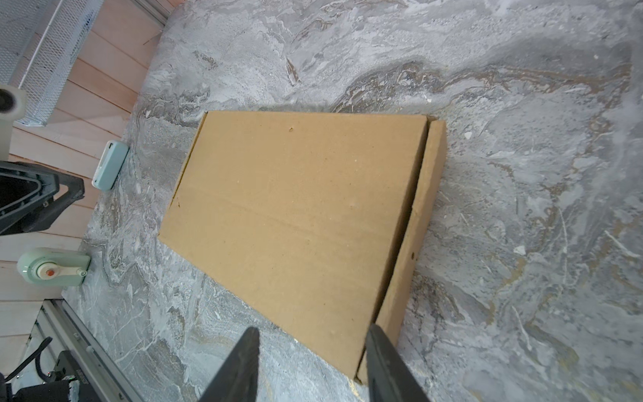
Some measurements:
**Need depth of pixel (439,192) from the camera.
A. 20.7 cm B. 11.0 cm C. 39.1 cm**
A

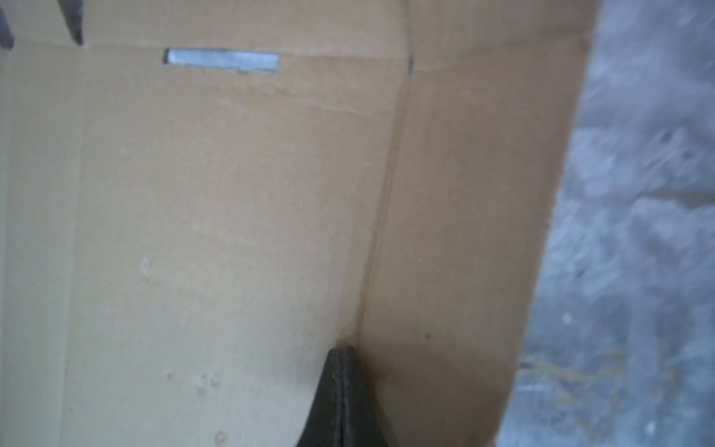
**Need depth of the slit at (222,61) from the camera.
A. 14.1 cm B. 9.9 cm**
B

